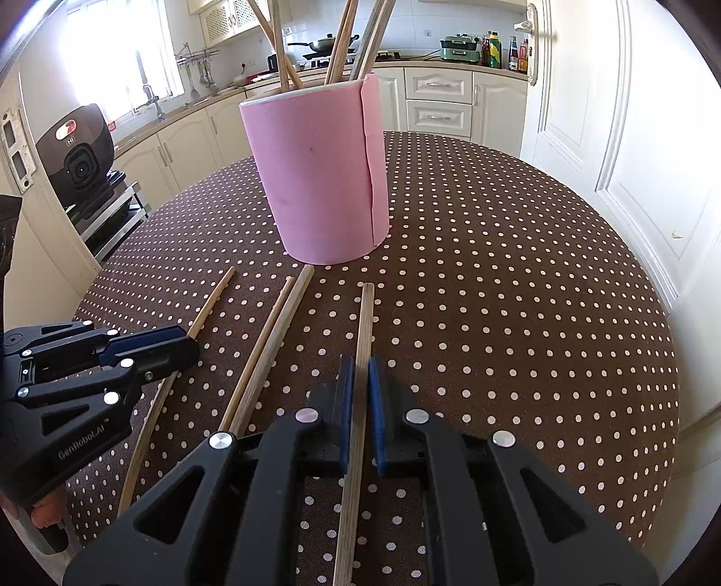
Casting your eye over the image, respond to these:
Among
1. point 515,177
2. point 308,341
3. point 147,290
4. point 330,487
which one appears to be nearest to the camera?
point 330,487

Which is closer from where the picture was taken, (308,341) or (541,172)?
(308,341)

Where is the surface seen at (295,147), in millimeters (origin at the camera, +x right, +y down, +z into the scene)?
(-31, -71, 119)

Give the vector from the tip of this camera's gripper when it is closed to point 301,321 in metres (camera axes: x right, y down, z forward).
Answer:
(-0.033, -0.021, 0.020)

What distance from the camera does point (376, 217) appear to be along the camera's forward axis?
16.7cm

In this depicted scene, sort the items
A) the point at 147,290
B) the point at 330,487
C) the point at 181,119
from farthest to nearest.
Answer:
the point at 181,119
the point at 147,290
the point at 330,487

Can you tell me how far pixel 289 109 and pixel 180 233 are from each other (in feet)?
0.668

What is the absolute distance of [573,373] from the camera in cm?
10.6

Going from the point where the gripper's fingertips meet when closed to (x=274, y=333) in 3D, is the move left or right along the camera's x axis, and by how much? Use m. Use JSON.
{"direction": "left", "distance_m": 0.046}

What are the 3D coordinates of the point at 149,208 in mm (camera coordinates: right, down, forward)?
(-695, -283, 693)

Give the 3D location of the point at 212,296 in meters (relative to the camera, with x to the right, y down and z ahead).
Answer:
(-0.097, 0.002, 0.166)

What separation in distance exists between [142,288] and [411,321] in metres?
0.223

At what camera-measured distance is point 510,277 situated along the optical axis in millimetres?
152

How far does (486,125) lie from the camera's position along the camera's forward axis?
1303 mm

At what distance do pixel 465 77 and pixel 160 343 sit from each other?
173.7cm

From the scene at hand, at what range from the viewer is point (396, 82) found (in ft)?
4.223

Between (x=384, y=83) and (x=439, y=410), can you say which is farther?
(x=384, y=83)

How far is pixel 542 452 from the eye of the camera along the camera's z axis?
3.40 inches

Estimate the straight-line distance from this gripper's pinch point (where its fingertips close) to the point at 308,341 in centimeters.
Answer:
3.2

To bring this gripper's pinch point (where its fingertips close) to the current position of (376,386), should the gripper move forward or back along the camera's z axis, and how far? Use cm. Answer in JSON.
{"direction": "back", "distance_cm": 3.4}

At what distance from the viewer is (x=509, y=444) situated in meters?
0.061

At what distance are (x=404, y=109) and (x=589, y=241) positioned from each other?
1649 mm

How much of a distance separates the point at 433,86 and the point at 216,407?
174.9 cm

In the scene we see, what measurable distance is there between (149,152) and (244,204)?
1.467 m

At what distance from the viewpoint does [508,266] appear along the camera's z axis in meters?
0.159

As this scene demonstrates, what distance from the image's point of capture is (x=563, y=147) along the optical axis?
397 millimetres

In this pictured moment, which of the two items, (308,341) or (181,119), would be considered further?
(181,119)
